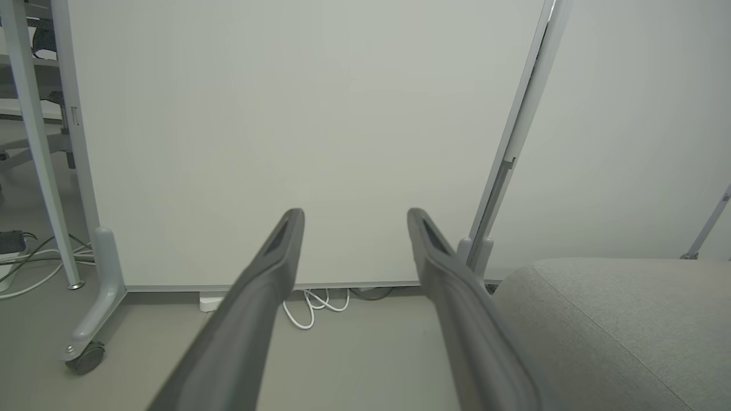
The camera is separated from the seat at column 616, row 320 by 41.9 cm.
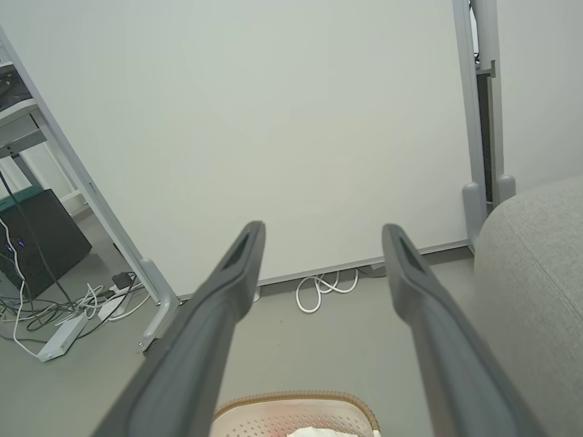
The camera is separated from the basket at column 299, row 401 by 46.9 cm.
